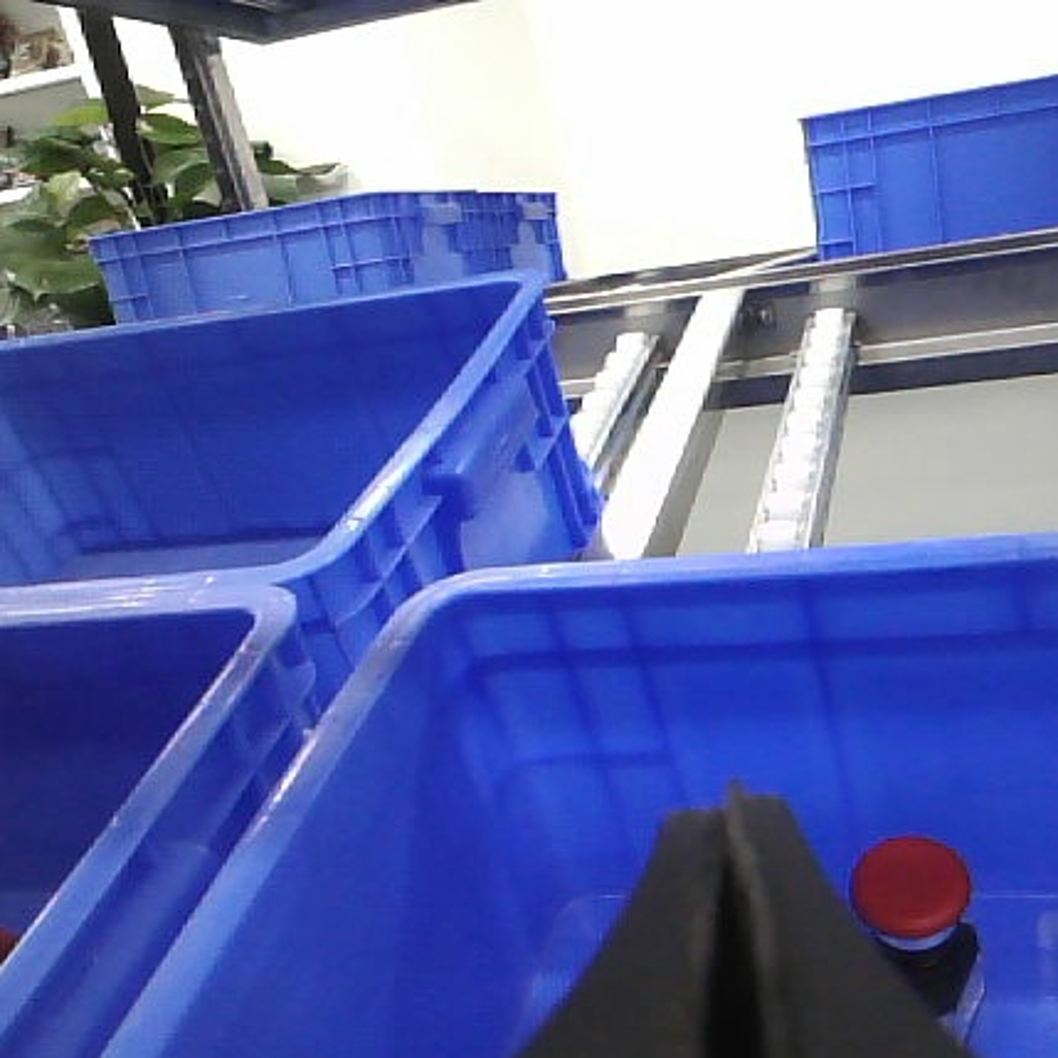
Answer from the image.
### Is the left half of the image free of the dark red button at (x=911, y=889)?
Yes.

### If the image is split into two equal columns numbered 0 and 1 from the right, which holds the dark red button at (x=911, y=889), column 1 or column 0?
Column 0.

